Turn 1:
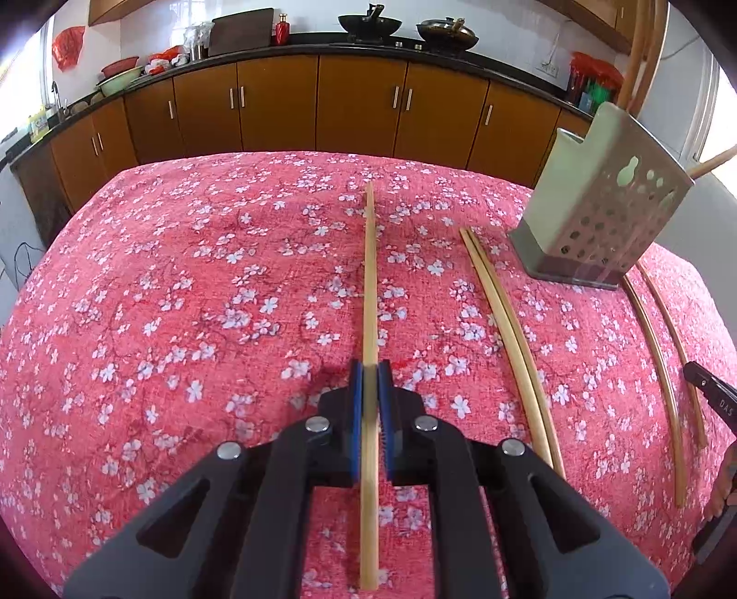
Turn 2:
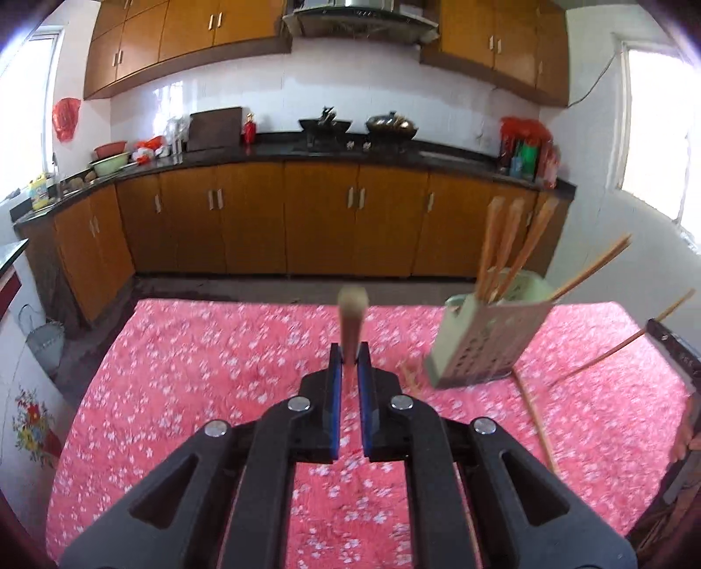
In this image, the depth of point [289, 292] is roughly 152 cm.
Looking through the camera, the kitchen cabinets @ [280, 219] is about 138 cm away.
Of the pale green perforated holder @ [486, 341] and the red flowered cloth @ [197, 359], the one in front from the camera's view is the pale green perforated holder.
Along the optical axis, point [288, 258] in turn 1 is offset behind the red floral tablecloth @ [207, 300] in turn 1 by 3 cm.
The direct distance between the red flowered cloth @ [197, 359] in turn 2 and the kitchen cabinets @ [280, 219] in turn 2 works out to 117 cm.
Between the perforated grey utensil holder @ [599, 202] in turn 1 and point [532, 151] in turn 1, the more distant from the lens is point [532, 151] in turn 1.
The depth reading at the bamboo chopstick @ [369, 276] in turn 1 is 16 cm.
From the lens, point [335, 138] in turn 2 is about 138 cm away.
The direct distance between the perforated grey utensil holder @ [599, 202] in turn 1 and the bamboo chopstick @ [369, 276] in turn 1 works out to 16 cm.
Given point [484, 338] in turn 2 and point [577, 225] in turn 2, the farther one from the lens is point [577, 225] in turn 2.
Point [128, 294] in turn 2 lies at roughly 136 cm from the camera.
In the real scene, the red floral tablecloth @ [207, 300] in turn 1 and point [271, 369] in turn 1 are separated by 6 cm, point to point.
